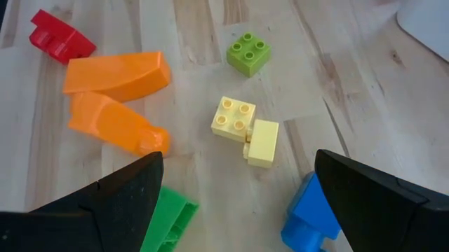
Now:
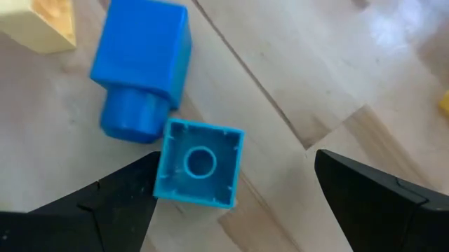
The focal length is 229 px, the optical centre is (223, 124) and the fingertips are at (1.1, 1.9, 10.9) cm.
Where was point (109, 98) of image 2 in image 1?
[291, 226]
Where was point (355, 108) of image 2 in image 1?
out of view
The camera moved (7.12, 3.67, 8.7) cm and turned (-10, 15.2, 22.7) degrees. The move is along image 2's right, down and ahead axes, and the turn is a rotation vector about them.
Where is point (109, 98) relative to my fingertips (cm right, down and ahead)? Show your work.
Match in image 1: (291, 226)
Lens distortion: small
Without the rotation = (291, 226) rotated by (10, -15.2, -22.7) degrees = (251, 159)
Shift in x = 251 − 109 = 142 px
Pixels from centre = 251 − 223 = 28 px
Depth = (focal length × move right − pixels from centre × move ahead) / shift = (229 × 7.12 − 28 × 8.7) / 142 = (1630.48 − 243.6) / 142 = 1386.88 / 142 = 9.8 cm
Right of the camera = (x − centre x) × depth / focal length = (109 − 223) × 9.8 / 229 = -4.9 cm
Down from the camera = (y − centre y) × depth / focal length = (98 − 124) × 9.8 / 229 = -1.1 cm
From the fingertips = (right, down, depth) − fingertips = (-4.9, -1.1, 9.8) − (1.1, 1.9, 10.9) = (-6.0, -3.0, -1.1) cm
If I closed now, would that point be between the fingertips? no
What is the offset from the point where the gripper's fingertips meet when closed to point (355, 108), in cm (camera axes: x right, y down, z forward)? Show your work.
Match in image 1: out of view, so can't triangulate
Depth ≈ 12.3 cm
Right of the camera = (x − centre x) × depth / focal length = (355 − 223) × 12.3 / 229 = 7.1 cm
Down from the camera = (y − centre y) × depth / focal length = (108 − 124) × 12.3 / 229 = -0.9 cm
From the fingertips = (right, down, depth) − fingertips = (7.1, -0.9, 12.3) − (1.1, 1.9, 10.9) = (6.0, -2.8, 1.4) cm
If I closed now, would that point be between the fingertips? no
